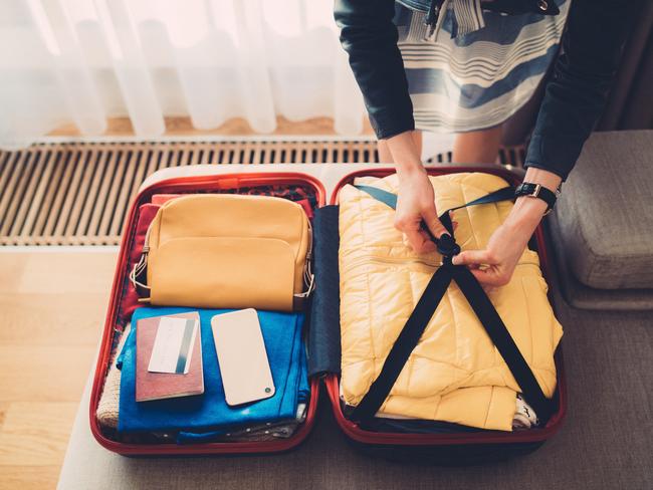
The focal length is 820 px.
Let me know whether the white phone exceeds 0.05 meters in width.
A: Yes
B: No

A

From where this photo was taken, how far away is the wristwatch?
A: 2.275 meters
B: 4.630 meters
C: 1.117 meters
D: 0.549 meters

C

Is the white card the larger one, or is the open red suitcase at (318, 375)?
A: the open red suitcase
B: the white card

A

